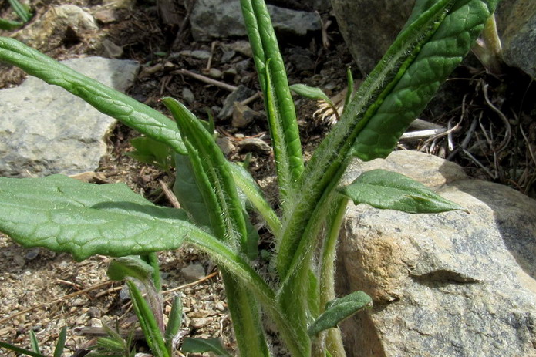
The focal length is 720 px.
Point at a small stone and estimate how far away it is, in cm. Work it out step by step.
Pixel: (232, 19)
Edge pixels: (190, 17), (321, 23)
Size in the image = sqrt((321 - 190)^2 + (23 - 17)^2) = 131 px
Physical size ≈ 12.7 cm
Depth = focal length * physical size / size in the image = 720 * 12.7 / 131 = 69.8 cm
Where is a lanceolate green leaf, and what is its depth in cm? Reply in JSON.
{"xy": [433, 31], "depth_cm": 34.3}
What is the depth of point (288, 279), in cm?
36.6
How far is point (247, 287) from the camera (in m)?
0.376
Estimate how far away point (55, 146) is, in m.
0.593
